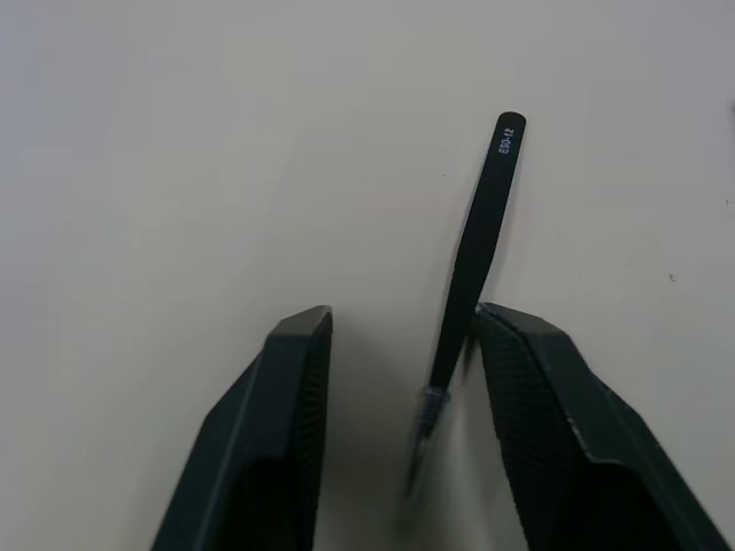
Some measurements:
I need the actual distance from point (384, 389) to point (478, 130), not the on-screen one. Roughly is fine.
Answer: approximately 8 cm
What's the camera's distance to point (384, 389)? Roughly is fine.
Answer: approximately 9 cm
For this image, determine the depth of point (478, 130). Roughly is fine.
Answer: approximately 13 cm
Estimate the camera's range to point (431, 482). Roughly is fine.
Answer: approximately 9 cm
Point (485, 404) — depth? Roughly is fine.
Answer: approximately 10 cm
From this vantage point, how far off is point (412, 462)? Roughly is fine.
Answer: approximately 9 cm
How far is point (293, 331) from where the picture was taken? Roughly is fine.
Answer: approximately 8 cm
How much distance separates the camera from point (385, 302)? Roughly is fine.
Answer: approximately 10 cm
